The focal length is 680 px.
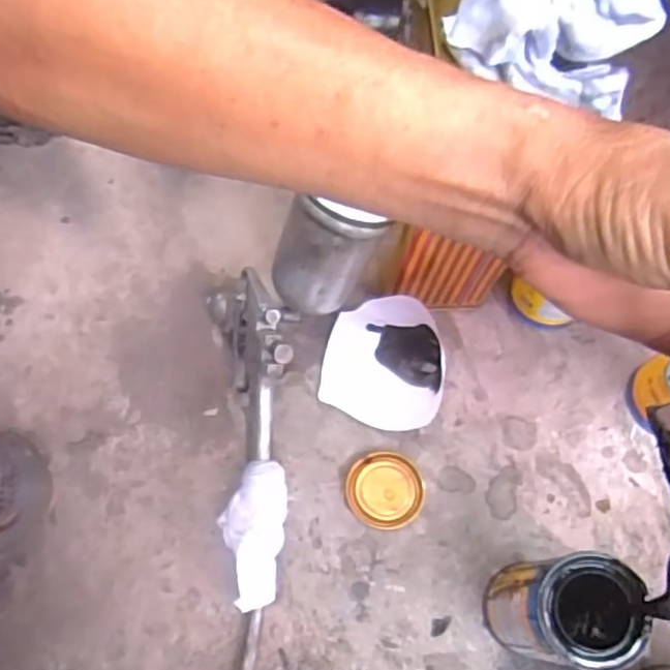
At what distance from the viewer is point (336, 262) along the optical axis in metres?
0.526

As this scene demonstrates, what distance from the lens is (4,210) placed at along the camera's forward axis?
0.663 metres

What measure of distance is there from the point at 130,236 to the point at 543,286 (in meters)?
0.487

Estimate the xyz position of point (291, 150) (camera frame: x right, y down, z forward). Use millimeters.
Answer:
(-16, -65, 254)

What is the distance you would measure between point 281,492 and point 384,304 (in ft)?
0.575

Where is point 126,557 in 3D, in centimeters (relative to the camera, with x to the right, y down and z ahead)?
(-17.6, 18.8, 54.3)

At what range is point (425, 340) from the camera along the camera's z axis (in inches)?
23.99

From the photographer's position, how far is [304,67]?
24.1cm

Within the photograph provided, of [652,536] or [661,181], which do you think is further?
[652,536]

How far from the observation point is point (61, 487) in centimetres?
56.7

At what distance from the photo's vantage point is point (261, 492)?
0.519 metres

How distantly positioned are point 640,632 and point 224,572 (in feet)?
1.019

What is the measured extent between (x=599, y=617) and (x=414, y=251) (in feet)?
1.055

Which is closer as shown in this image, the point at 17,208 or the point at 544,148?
the point at 544,148

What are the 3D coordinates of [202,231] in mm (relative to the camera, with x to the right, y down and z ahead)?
(-128, -95, 660)

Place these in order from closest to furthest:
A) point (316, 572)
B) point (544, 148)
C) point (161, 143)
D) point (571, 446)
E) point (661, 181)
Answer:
1. point (661, 181)
2. point (544, 148)
3. point (161, 143)
4. point (316, 572)
5. point (571, 446)

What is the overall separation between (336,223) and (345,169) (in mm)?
254

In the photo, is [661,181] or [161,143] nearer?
[661,181]

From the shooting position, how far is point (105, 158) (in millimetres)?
676

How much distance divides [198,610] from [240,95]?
42.2 cm

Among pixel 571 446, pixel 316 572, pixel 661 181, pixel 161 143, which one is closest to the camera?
pixel 661 181

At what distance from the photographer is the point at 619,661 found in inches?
16.11

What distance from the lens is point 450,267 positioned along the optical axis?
593 millimetres
